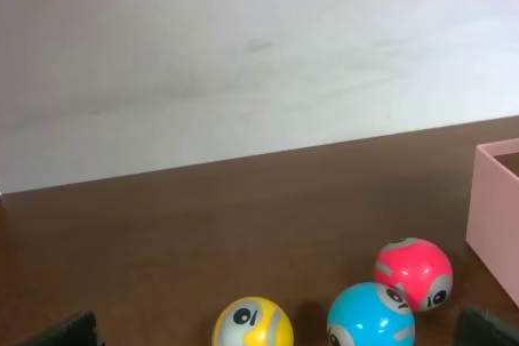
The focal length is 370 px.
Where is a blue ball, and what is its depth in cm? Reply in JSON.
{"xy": [369, 327], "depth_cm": 23.3}
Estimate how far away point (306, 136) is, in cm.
62.4
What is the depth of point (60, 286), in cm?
40.8
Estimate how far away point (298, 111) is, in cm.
60.1
